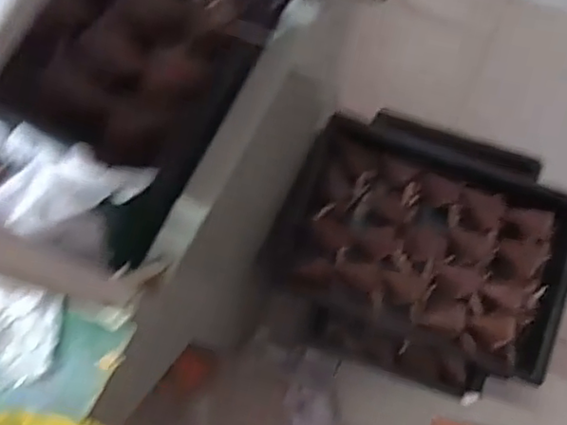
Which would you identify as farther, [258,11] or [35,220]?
[258,11]

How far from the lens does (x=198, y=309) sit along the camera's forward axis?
85.8 cm

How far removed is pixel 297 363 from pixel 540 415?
551mm

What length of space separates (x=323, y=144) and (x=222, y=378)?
1.515 ft

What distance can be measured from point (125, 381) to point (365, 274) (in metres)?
0.434

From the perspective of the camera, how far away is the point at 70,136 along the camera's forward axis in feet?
2.118

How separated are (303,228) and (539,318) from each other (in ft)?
1.302

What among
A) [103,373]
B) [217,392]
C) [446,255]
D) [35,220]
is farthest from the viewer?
[217,392]

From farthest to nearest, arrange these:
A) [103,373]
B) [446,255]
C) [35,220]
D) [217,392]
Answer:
[217,392] > [446,255] > [103,373] > [35,220]

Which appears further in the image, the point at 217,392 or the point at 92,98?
the point at 217,392

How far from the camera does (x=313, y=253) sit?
1.001 m

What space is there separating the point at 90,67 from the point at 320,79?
43.0 centimetres

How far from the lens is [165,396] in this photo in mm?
1095

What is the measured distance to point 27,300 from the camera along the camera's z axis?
0.600 meters

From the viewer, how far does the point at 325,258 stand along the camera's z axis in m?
1.001

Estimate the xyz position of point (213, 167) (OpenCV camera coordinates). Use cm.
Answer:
(-7.7, -5.0, 70.2)

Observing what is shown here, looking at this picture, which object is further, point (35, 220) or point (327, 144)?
point (327, 144)

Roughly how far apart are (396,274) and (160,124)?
1.679ft

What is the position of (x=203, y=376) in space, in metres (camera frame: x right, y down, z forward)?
(-0.141, 0.291, 1.132)

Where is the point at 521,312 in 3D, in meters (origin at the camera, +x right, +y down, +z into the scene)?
(0.376, 0.158, 0.976)

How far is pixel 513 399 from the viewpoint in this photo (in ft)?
4.432

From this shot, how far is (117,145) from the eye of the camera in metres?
0.636

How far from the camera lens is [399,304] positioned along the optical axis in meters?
1.005
